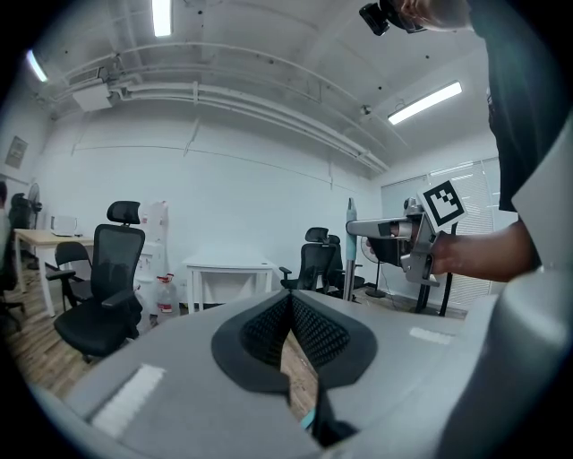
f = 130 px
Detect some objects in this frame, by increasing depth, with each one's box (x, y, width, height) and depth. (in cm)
1. white table: [183, 255, 92, 58], 100.2 cm
2. black office chair: [279, 227, 57, 64], 146.1 cm
3. black office chair: [325, 235, 40, 63], 183.1 cm
4. black standing fan: [361, 237, 25, 62], 221.3 cm

